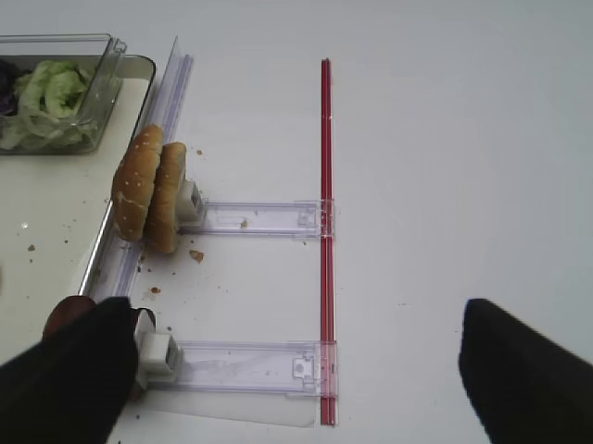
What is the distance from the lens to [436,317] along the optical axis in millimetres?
347

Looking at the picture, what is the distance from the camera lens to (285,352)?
13.10 inches

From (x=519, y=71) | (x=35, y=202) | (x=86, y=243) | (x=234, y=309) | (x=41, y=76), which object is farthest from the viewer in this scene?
(x=519, y=71)

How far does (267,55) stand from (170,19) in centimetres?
14.9

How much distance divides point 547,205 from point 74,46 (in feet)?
1.640

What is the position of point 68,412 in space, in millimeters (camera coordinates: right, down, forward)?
(-45, 40, 89)

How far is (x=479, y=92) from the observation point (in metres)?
0.497

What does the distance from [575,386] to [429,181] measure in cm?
36.0

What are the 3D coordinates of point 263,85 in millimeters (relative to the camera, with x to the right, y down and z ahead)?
(-40, -138, 509)

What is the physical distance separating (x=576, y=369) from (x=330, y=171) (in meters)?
0.358

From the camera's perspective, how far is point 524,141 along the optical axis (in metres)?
0.453

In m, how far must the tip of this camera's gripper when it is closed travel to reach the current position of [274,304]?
0.240

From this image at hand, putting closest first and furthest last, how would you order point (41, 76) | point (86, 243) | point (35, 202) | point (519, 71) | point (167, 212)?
point (167, 212), point (86, 243), point (35, 202), point (41, 76), point (519, 71)

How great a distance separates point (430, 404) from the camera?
1.022ft

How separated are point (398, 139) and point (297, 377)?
25.5cm

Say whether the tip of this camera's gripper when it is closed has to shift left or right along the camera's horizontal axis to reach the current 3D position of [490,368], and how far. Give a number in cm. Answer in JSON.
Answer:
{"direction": "right", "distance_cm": 4.3}

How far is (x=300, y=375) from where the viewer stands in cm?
32.3

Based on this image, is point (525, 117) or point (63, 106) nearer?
point (63, 106)

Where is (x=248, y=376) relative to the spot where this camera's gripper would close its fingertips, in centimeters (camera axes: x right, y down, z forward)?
(-3.6, 8.7, 20.4)

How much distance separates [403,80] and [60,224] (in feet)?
1.244

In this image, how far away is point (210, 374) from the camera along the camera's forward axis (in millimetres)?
325

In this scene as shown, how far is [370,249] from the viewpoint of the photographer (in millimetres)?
383

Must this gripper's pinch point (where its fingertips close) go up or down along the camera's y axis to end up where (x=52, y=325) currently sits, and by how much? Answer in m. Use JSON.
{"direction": "down", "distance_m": 0.037}

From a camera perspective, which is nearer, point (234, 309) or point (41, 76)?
point (234, 309)

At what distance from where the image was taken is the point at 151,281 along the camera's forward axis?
1.208 feet

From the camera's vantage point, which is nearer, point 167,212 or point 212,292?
point 167,212

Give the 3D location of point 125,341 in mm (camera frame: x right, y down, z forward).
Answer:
(-43, 33, 113)
